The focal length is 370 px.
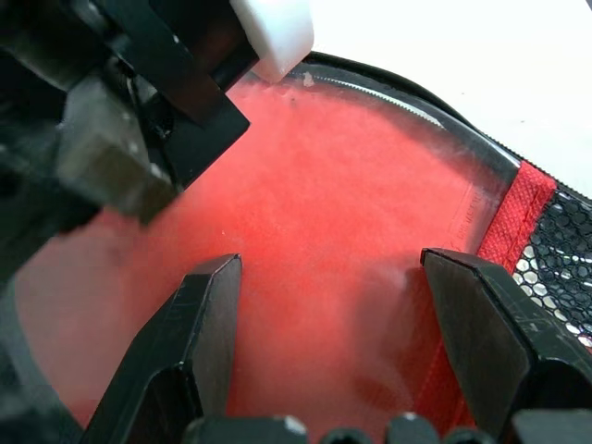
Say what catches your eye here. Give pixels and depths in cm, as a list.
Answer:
- red panel (324, 214): 11.9 cm

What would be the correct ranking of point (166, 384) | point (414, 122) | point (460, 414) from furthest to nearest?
point (414, 122), point (460, 414), point (166, 384)

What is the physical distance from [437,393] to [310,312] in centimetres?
3.8

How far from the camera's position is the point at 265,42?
0.07 metres

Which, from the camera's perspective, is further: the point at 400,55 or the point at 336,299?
the point at 400,55

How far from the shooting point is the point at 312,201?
4.77 inches

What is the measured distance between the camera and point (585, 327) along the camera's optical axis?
94mm

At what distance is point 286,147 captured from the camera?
0.13 meters

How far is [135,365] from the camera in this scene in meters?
0.06

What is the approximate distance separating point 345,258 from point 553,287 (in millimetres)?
58

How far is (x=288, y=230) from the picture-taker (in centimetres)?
11.7

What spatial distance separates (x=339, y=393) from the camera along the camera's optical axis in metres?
0.10

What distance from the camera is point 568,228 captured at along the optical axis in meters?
0.10

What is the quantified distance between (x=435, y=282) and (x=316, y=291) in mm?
33

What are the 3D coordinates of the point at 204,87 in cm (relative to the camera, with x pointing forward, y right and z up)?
(6.8, -1.7, 2.5)

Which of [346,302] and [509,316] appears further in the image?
[346,302]

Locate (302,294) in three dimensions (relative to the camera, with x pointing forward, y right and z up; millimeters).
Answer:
(107, 2, -21)
